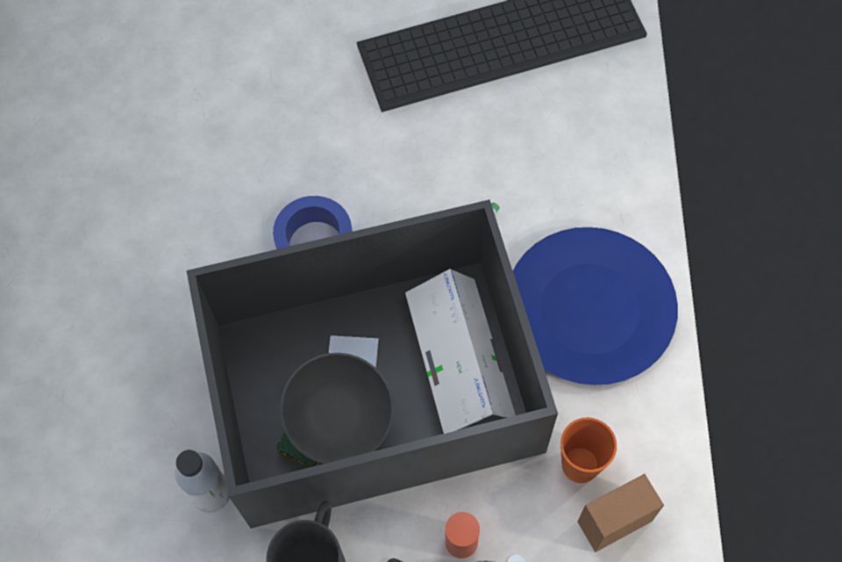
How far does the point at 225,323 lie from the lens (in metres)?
1.613

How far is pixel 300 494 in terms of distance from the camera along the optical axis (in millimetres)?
1412

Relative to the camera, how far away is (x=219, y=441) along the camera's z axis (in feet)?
4.495

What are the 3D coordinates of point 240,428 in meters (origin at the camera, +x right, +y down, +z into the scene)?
(-0.242, 0.197, 1.550)

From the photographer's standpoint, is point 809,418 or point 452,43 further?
point 809,418

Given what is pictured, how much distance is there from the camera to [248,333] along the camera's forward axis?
160.7 cm

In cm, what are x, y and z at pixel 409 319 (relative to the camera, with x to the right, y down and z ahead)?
(-1.7, 5.3, 161.2)

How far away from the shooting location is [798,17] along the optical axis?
2.561 meters

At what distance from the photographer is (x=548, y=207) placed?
1.685 m

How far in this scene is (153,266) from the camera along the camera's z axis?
1655mm

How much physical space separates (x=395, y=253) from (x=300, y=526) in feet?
1.248

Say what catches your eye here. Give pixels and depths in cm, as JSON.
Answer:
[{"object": "bottle", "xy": [201, 480], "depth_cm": 139.9}, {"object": "keyboard", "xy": [491, 46], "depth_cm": 178.4}]

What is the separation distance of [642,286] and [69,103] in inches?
35.77

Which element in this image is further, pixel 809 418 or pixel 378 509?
pixel 809 418

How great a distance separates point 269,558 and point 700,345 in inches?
44.87

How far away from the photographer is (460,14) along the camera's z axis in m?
1.814

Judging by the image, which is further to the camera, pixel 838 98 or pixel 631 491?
pixel 838 98

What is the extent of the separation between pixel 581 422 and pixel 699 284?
3.031 ft
